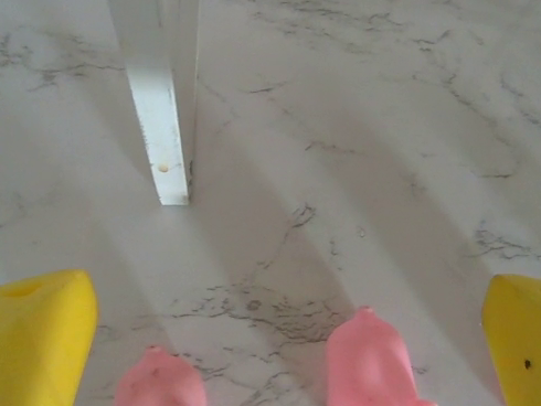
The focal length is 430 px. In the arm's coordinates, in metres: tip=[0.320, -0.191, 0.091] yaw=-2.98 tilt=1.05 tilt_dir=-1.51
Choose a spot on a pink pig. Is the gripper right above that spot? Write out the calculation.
Pink pig: at (371, 378)
Where the gripper would land: (253, 345)
Offset right in the image ≈ 0.037 m
Offset up in the image ≈ -0.012 m
Image right, in the arm's axes = (cos(yaw), sin(yaw)) = (cos(-2.98), sin(-2.98)) = (-0.987, -0.161)
Image up, in the arm's axes = (-sin(yaw), cos(yaw)) = (0.161, -0.987)
Move = offset right × image right + offset up × image up = 0.037 × (-0.987, -0.161) + (-0.012) × (0.161, -0.987) = (-0.038, 0.006) m
New position = tip + move = (0.320, -0.191) + (-0.038, 0.006) = (0.282, -0.185) m
Distance to move = √((-0.038)² + 0.006²) = 0.038 m
Lined up (within 0.02 m)? 0.038 ≥ 0.02, so no
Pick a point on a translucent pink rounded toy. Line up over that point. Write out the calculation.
Translucent pink rounded toy: at (160, 394)
Where the gripper would land: (253, 345)
Offset right in the image ≈ -0.030 m
Offset up in the image ≈ -0.018 m
Image right, in the arm's axes = (cos(yaw), sin(yaw)) = (cos(-2.98), sin(-2.98)) = (-0.987, -0.161)
Image up, in the arm's axes = (-sin(yaw), cos(yaw)) = (0.161, -0.987)
Move = offset right × image right + offset up × image up = -0.030 × (-0.987, -0.161) + (-0.018) × (0.161, -0.987) = (0.027, 0.023) m
New position = tip + move = (0.320, -0.191) + (0.027, 0.023) = (0.347, -0.168) m
Distance to move = √(0.027² + 0.023²) = 0.035 m
Lined up to begin with (within 0.02 m)? 0.035 ≥ 0.02, so no
